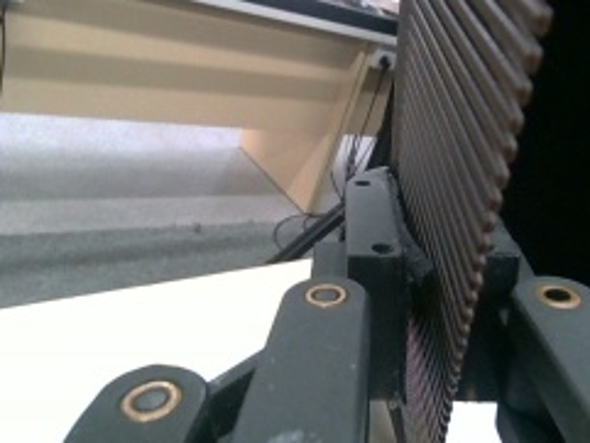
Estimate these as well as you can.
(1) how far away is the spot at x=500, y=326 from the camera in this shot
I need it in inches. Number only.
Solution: 3.1
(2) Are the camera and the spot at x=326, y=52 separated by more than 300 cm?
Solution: No
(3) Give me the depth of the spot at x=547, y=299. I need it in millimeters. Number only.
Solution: 72
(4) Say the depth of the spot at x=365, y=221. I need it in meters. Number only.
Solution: 0.101
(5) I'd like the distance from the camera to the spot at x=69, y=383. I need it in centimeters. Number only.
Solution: 33.3
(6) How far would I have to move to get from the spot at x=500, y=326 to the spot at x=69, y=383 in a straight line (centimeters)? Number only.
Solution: 31.2
